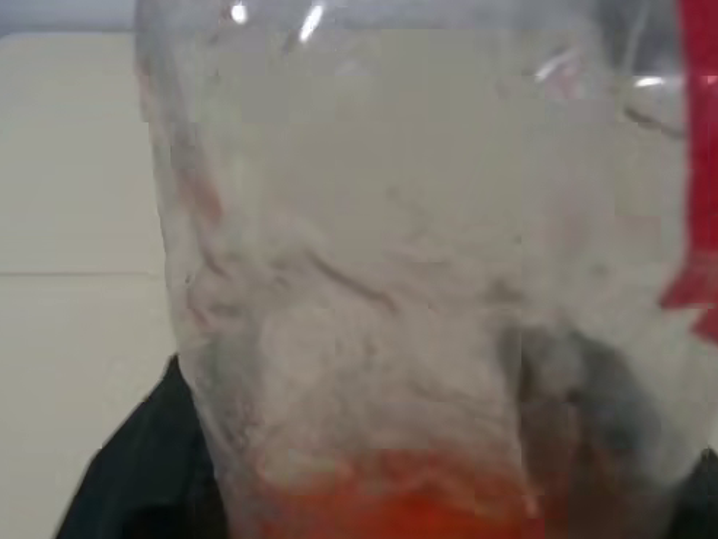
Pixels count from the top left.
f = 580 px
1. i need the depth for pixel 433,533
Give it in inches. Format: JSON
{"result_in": 2.6}
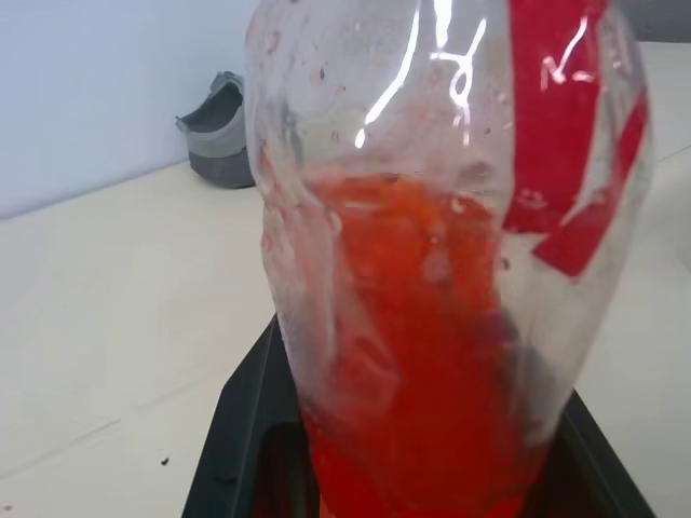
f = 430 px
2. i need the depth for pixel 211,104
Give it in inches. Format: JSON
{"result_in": 18.0}
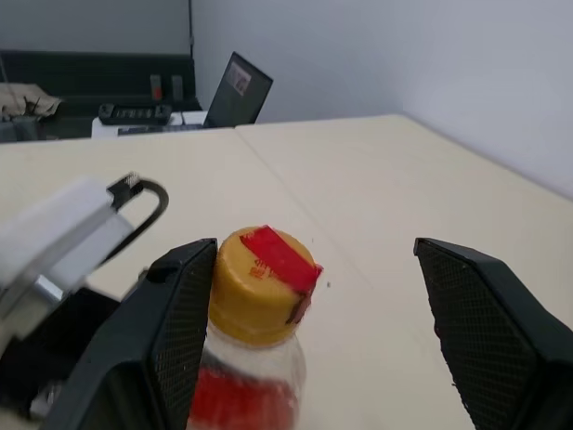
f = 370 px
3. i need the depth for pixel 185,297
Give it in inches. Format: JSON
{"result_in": 3.0}
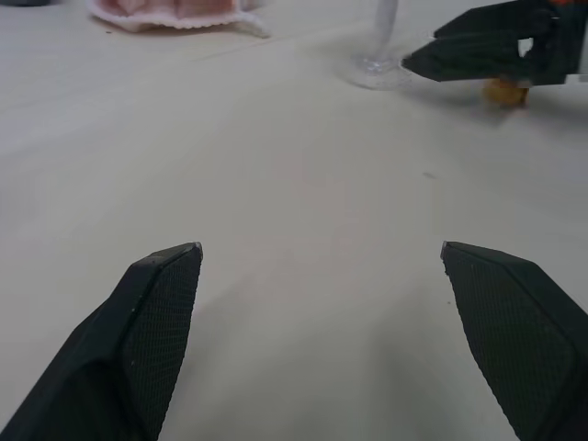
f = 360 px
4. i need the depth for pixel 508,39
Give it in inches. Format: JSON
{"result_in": 8.4}
